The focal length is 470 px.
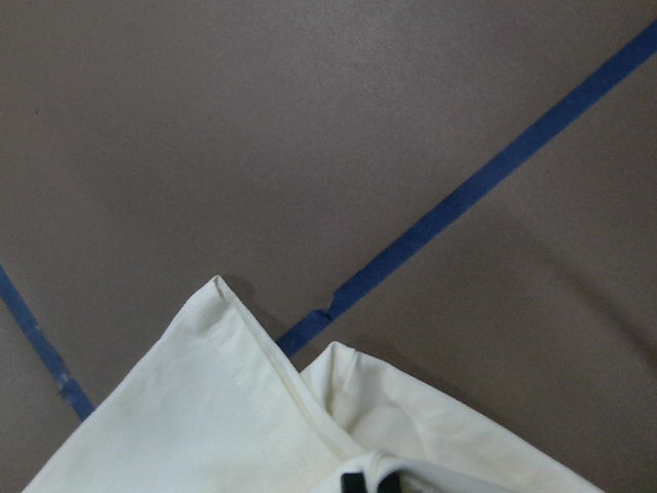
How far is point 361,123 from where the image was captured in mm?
218

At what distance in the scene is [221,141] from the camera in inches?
9.24

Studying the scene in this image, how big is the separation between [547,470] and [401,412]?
0.198 feet

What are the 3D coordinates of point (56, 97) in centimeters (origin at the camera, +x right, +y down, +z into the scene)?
(-15.0, -8.1, 25.9)

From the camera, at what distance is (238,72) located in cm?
23.5

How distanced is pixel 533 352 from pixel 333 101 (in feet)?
0.463

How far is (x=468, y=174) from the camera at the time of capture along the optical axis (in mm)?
205

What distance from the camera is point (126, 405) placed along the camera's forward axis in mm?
233

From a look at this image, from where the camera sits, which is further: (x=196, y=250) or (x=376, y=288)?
(x=196, y=250)

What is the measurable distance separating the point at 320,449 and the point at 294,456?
0.044 feet

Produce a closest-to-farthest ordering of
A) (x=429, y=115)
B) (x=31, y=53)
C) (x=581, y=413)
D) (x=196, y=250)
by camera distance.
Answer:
1. (x=581, y=413)
2. (x=429, y=115)
3. (x=196, y=250)
4. (x=31, y=53)

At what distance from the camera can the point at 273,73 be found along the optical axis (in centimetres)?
23.1

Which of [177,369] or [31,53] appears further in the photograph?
[31,53]

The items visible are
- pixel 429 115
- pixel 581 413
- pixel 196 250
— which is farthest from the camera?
pixel 196 250

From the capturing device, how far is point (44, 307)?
25.1 cm

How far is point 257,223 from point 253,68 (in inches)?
3.03

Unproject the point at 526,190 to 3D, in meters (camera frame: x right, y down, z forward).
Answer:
(0.082, -0.023, 0.199)

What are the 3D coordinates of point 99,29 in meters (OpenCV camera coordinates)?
(-0.125, -0.117, 0.256)

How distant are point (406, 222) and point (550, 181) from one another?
6.2 centimetres

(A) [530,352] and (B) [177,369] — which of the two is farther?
(B) [177,369]

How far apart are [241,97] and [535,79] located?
0.135 metres

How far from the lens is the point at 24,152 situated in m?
0.262

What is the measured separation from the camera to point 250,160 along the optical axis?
0.230 m
